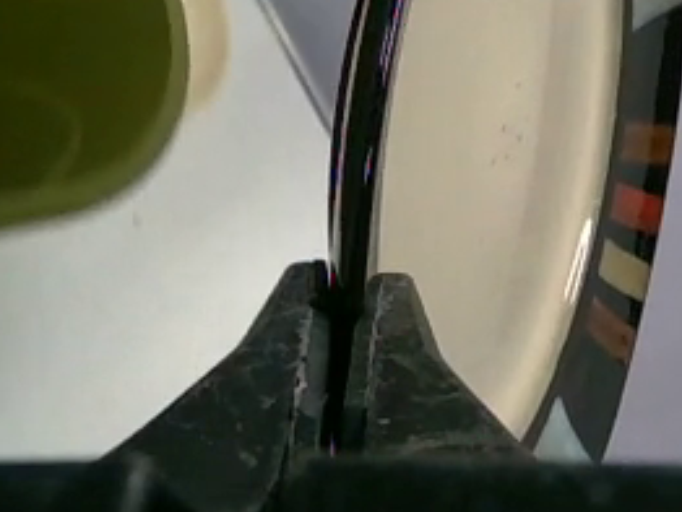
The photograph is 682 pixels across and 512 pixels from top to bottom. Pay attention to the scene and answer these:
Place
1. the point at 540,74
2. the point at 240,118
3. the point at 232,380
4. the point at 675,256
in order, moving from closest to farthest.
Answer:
the point at 232,380 → the point at 540,74 → the point at 240,118 → the point at 675,256

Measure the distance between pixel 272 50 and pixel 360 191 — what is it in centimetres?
55.1

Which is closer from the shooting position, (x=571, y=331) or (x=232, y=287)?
(x=571, y=331)

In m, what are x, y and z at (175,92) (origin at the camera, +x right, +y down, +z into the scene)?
(-0.053, -0.053, 0.329)

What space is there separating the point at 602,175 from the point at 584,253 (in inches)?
0.86

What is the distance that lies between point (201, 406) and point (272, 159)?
1.782 feet

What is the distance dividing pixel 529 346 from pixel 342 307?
145 millimetres

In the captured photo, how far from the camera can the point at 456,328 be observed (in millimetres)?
229

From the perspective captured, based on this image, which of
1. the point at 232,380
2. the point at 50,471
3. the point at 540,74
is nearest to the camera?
the point at 50,471

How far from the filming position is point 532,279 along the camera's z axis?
25.9 cm

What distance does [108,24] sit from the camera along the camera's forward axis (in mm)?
348

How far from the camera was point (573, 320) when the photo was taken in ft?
0.903

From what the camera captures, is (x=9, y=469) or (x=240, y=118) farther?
(x=240, y=118)

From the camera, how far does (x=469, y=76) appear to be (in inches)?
8.14

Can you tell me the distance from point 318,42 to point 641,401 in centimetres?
34.7

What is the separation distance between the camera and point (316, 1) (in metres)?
0.713

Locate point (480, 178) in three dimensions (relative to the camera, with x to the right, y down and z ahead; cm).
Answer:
(3.1, -1.7, 22.3)

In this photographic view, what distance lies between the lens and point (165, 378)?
0.513m

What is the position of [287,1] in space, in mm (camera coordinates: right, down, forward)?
(-38, -182, 722)

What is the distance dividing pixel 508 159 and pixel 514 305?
39mm

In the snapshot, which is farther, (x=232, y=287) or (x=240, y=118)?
(x=240, y=118)

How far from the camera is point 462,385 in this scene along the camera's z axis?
9.8cm

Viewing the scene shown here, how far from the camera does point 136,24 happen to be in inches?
13.40
